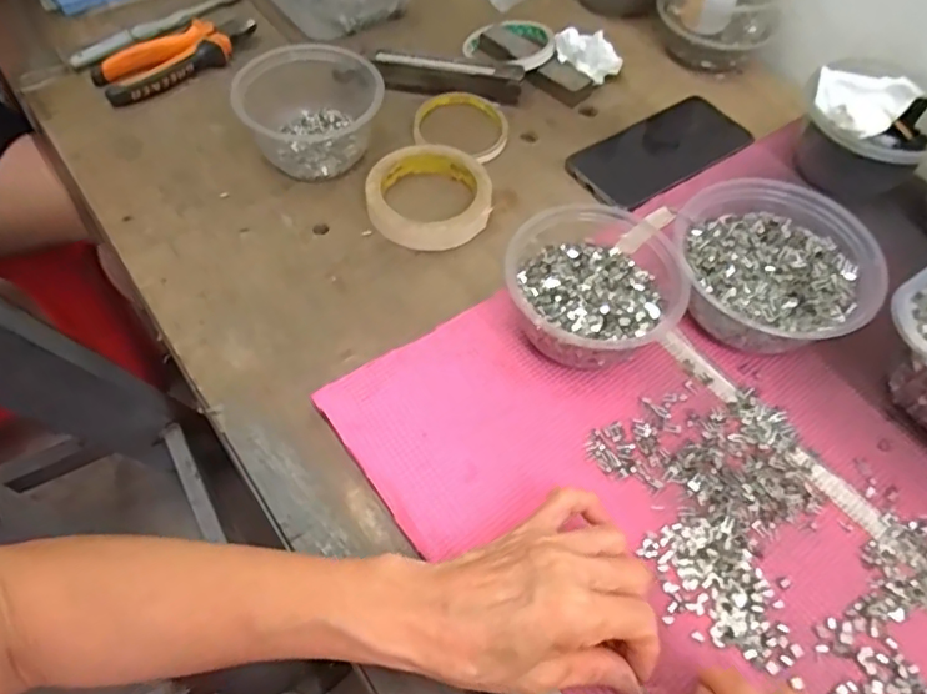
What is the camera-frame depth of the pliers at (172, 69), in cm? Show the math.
Edges: (111, 104), (256, 25)
True size across the line of sight ≈ 15.0 cm
Apparent size = √((256 − 111)² + (104 − 25)²) = 165 px
Focal length ≈ 700 px
Depth = focal length × true size / apparent size = 700 × 15.0 / 165 = 63.6 cm
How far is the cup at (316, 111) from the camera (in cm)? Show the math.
Edges: (230, 97), (383, 97)
True size across the line of sight ≈ 12.6 cm
Apparent size = 383 − 230 = 153 px
Depth = focal length × true size / apparent size = 700 × 12.6 / 153 = 57.6 cm
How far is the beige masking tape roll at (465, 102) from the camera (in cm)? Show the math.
Edges: (416, 111), (508, 140)
True size across the line of sight ≈ 8.5 cm
Apparent size = √((508 − 416)² + (140 − 111)²) = 96 px
Depth = focal length × true size / apparent size = 700 × 8.5 / 96 = 62.0 cm
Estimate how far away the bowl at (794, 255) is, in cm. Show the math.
Edges: (682, 267), (887, 267)
True size across the line of sight ≈ 14.3 cm
Apparent size = 887 − 682 = 205 px
Depth = focal length × true size / apparent size = 700 × 14.3 / 205 = 48.8 cm
